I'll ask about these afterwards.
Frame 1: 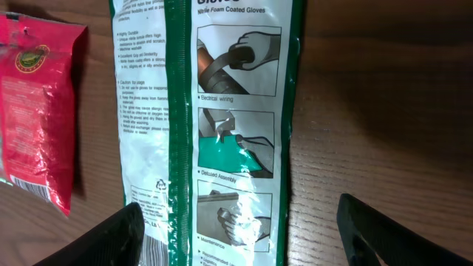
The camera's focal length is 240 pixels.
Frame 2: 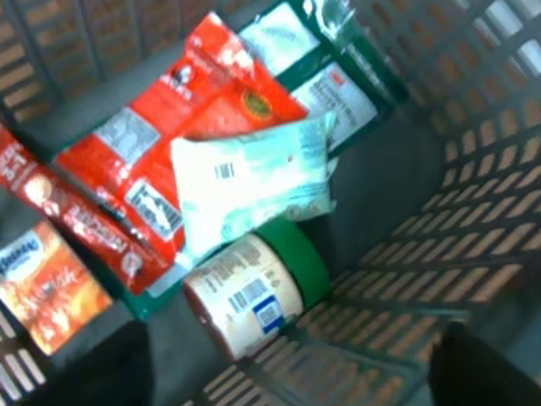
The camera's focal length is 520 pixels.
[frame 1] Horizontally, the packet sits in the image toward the left.
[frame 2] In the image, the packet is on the left.
